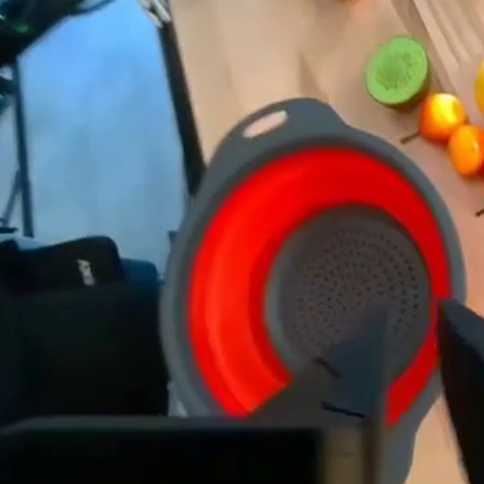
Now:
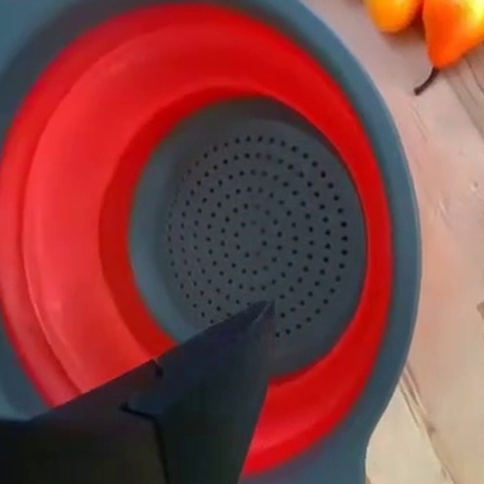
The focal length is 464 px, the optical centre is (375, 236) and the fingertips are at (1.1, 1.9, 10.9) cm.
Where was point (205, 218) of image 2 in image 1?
[320, 280]
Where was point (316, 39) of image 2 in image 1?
[415, 177]
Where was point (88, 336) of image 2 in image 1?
[235, 356]
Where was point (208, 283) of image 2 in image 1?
[314, 326]
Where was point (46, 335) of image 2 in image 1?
[212, 351]
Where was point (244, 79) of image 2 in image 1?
[365, 194]
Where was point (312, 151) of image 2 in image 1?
[400, 245]
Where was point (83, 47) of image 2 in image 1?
[273, 167]
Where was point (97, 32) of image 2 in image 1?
[286, 160]
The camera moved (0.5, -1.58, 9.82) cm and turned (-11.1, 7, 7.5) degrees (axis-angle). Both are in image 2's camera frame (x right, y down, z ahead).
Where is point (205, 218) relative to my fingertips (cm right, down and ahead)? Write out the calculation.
Same point in image 1: (320, 280)
Lens distortion: small
Corrected for the turn = (320, 280) rotated by (11.1, -7, -7.5) degrees = (262, 201)
Parallax in x = 262 - 205 = 57 px
Pixels from centre = 262 - 375 = -113 px
Depth = (focal length * move right - pixels from centre * move ahead) / parallax = (464 * 0.5 - (-113) * 9.82) / 57 = (232 - (-1109.66)) / 57 = 1341.66 / 57 = 23.5 cm
Right of the camera = (x - centre x) * depth / focal length = (205 - 375) * 23.5 / 464 = -8.6 cm
Down from the camera = (y - centre y) * depth / focal length = (218 - 236) * 23.5 / 464 = -0.9 cm
From the fingertips = (right, down, depth) - fingertips = (-8.6, -0.9, 23.5) - (1.1, 1.9, 10.9) = (-9.7, -2.8, 12.6) cm
Between the fingers? no
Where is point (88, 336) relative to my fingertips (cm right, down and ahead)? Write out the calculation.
Same point in image 1: (235, 356)
Lens distortion: small
Corrected for the turn = (235, 356) rotated by (11.1, -7, -7.5) degrees = (188, 288)
Parallax in x = 188 - 88 = 100 px
Pixels from centre = 188 - 375 = -187 px
Depth = (focal length * move right - pixels from centre * move ahead) / parallax = (464 * 0.5 - (-187) * 9.82) / 100 = (232 - (-1836.34)) / 100 = 2068.34 / 100 = 20.7 cm
Right of the camera ≈ -13.0 cm
Down from the camera ≈ 4.5 cm
From the fingertips = (right, down, depth) - fingertips = (-13.0, 4.5, 20.7) - (1.1, 1.9, 10.9) = (-14.1, 2.6, 9.8) cm
Between the fingers? no
